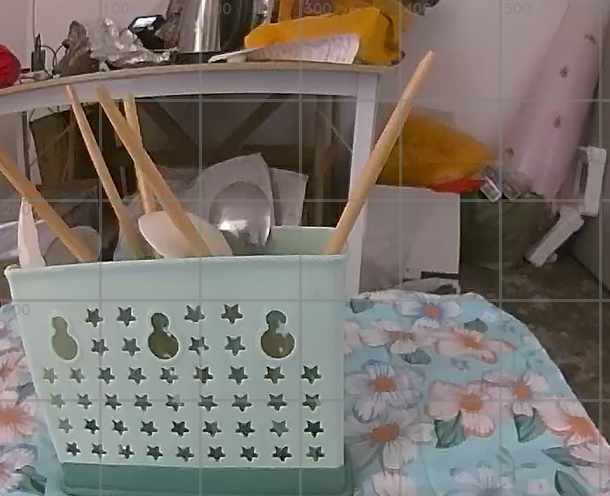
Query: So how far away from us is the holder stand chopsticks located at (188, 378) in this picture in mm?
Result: 257 millimeters
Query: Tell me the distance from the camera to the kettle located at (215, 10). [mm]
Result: 978 millimeters
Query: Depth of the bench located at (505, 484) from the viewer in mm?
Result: 278 millimeters
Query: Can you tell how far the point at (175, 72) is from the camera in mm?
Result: 866 millimeters
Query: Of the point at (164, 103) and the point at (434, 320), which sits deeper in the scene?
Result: the point at (164, 103)
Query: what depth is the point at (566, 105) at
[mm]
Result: 1833 millimeters
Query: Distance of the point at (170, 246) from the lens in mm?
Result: 246 millimeters
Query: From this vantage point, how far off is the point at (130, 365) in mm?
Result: 257 millimeters
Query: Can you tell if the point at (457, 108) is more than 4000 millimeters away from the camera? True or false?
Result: false
